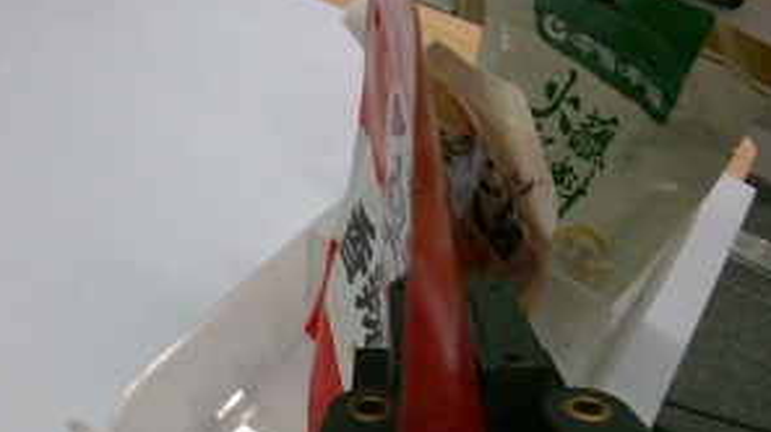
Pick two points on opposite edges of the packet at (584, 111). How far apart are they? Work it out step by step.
Actual span ≈ 11.8 cm
Edges: (480, 50), (709, 184)
Span in pixels = √((709 − 480)² + (184 − 50)²) = 265 px
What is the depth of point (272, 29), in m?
0.468
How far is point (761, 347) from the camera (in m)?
1.038
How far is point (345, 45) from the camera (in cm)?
46.0
